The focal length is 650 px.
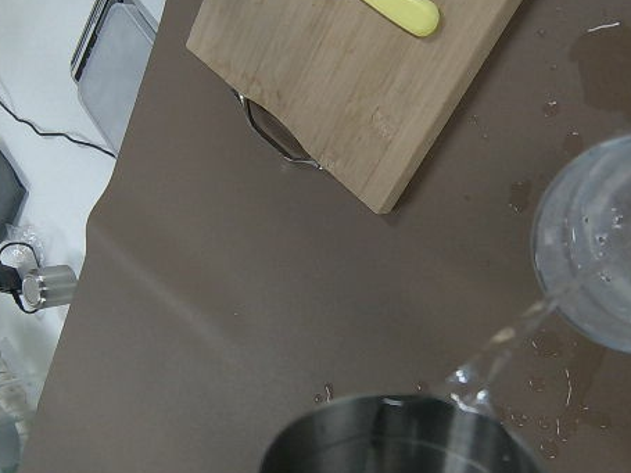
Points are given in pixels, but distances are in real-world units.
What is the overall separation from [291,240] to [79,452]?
42.9 centimetres

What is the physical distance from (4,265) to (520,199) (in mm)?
824

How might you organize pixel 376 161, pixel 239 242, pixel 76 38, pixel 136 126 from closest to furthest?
pixel 376 161
pixel 239 242
pixel 136 126
pixel 76 38

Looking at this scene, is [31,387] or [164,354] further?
[31,387]

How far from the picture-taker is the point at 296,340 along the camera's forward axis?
1.735 feet

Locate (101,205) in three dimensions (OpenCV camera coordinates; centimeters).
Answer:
(-22.1, -3.1, 67.5)

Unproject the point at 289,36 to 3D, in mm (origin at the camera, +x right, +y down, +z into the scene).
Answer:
(-19, -148, 483)

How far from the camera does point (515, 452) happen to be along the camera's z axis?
210 millimetres

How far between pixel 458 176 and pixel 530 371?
0.134 m

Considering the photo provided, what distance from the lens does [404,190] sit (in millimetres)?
452

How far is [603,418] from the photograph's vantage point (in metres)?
0.379

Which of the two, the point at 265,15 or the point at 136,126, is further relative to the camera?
the point at 136,126

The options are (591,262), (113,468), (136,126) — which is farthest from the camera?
(113,468)

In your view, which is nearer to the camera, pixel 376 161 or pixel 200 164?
pixel 376 161

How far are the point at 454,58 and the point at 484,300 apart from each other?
156 millimetres

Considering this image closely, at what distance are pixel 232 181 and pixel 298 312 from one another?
0.129 m

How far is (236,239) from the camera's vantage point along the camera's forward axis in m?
0.561

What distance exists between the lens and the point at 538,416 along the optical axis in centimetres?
40.4

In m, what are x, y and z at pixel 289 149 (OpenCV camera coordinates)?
(-0.021, -0.069, 0.513)

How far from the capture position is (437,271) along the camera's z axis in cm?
44.1

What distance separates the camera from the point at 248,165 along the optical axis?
54.5 centimetres

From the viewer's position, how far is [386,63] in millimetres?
433

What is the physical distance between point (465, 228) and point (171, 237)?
0.993 feet
